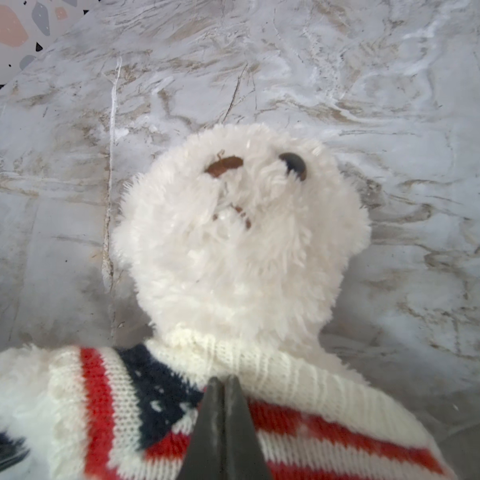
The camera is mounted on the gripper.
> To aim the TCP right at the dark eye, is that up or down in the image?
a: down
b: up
b
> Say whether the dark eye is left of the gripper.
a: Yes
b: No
b
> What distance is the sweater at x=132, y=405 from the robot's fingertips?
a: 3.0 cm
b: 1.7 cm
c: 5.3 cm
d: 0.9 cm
a
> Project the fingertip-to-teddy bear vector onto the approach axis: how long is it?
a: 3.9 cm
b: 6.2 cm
a
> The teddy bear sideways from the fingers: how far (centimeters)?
1.0 cm to the right
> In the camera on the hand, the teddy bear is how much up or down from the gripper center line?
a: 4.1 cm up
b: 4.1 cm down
a
